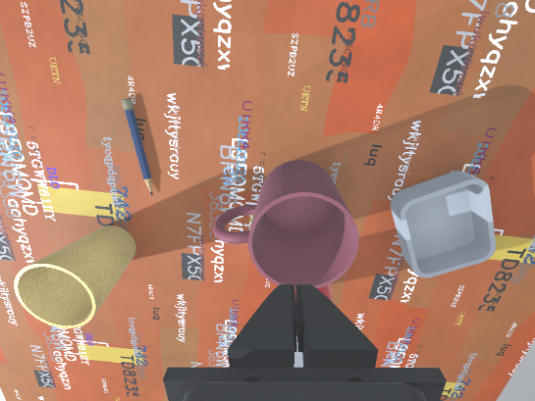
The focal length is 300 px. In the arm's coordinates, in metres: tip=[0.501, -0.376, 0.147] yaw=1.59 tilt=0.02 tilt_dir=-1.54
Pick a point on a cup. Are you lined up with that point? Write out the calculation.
Cup: at (83, 263)
Spot straight below the gripper: (290, 194)
Gap right in the picture ≈ -0.184 m
Gap up in the picture ≈ -0.035 m
Picture right, in the arm's axes = (cos(yaw), sin(yaw)) = (cos(1.59), sin(1.59)) = (-0.019, 1.000)
Picture up, in the arm's axes = (-sin(yaw), cos(yaw)) = (-1.000, -0.019)
Move = gap right × picture right + gap up × picture up = -0.184 × (-0.019, 1.000) + (-0.035) × (-1.000, -0.019) = (0.038, -0.183) m
Goal = tip + move = (0.501, -0.376) + (0.038, -0.183) = (0.539, -0.559) m
Distance to move = √(0.038² + (-0.183)²) = 0.187 m
Lined up (within 0.02 m)? 0.187 ≥ 0.02, so no
